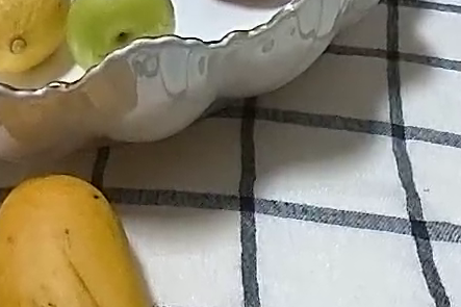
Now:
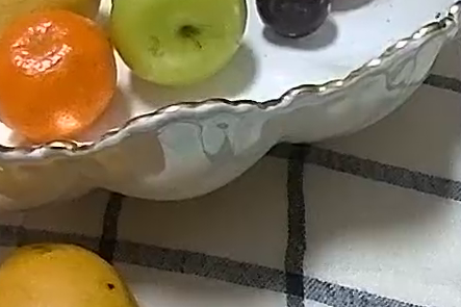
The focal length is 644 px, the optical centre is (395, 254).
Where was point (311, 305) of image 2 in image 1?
[261, 217]
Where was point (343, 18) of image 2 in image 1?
hidden
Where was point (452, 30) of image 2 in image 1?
out of view
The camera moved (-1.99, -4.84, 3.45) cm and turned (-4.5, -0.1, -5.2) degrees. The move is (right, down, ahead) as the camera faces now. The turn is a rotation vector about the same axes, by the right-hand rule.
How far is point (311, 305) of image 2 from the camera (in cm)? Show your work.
Match in image 1: (261, 217)
Lens distortion: small
With the camera's turn undone = (261, 217) rotated by (4.5, 0.1, 5.2) degrees = (267, 154)
Disparity in y = 154 − 305 = -151 px
Pixels from centre = 154 − 254 = -100 px
Depth = (focal length × move down − pixels from centre × move ahead) / disparity = (644 × (-4.84) − (-100) × 3.45) / (-151) = (-3116.96 − (-345)) / (-151) = -2771.96 / (-151) = 18.4 cm
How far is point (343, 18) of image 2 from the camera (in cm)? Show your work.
Match in image 1: hidden, so can't triangulate
Estimated depth ≈ 24.3 cm
